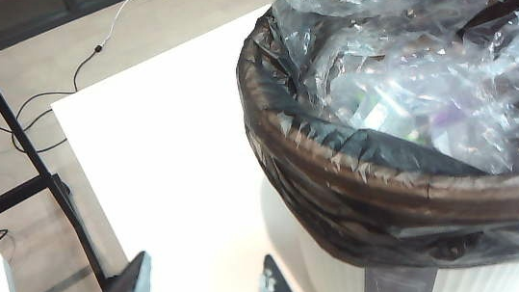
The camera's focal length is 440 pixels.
| hand lateral shift for the wrinkled black garbage bag seen at 380,199 | 72mm right. |
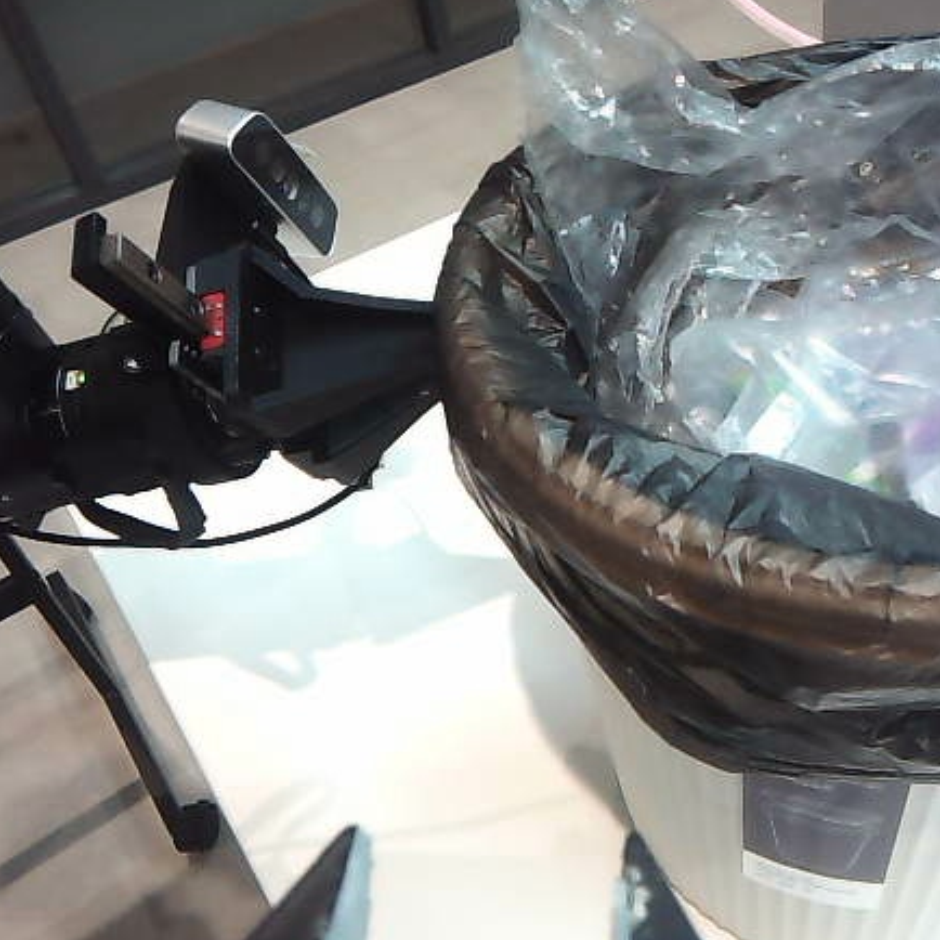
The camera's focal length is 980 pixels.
| hand lateral shift for the wrinkled black garbage bag seen at 795,624 | 48mm right. |
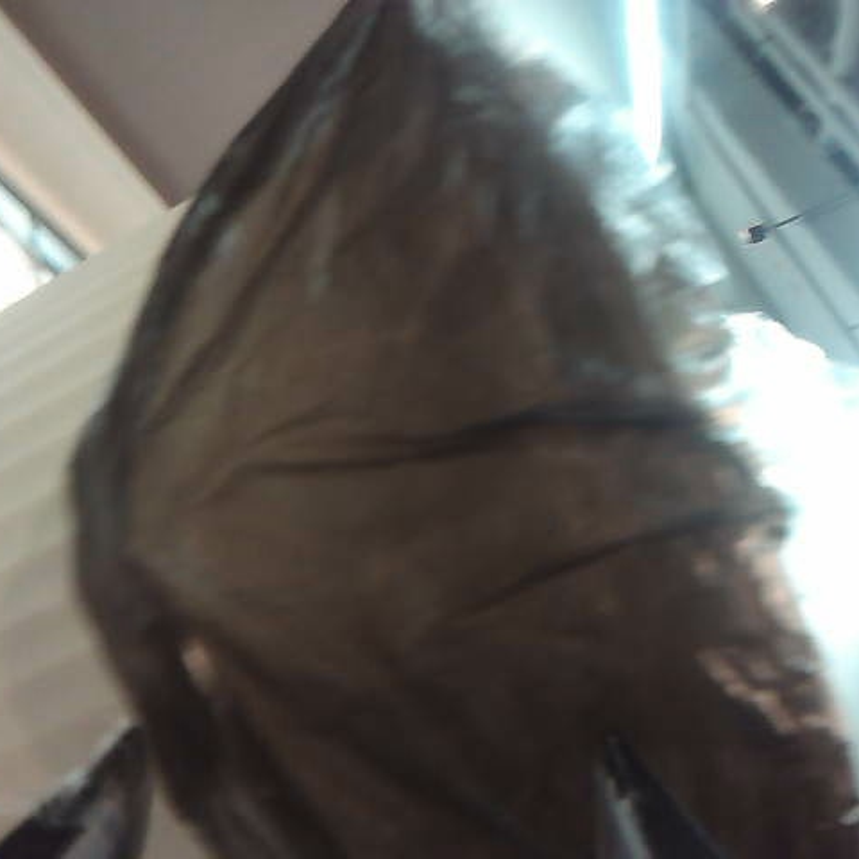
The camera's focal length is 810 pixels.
| hand lateral shift for the black garbage bag seen at 423,537 | 6mm right. |
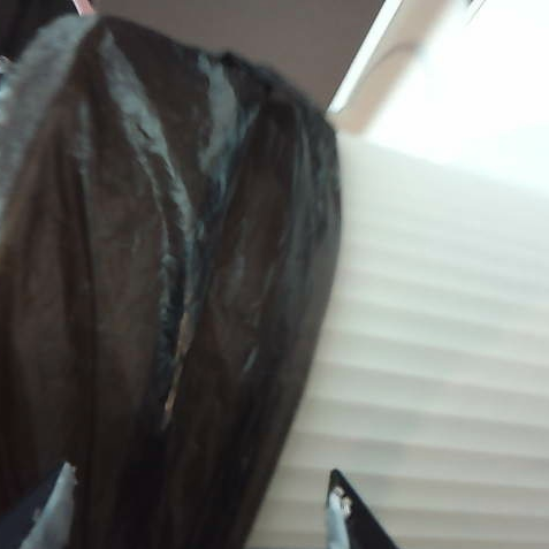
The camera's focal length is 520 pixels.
| hand lateral shift for the wrinkled black garbage bag seen at 121,290 | 23mm left. |
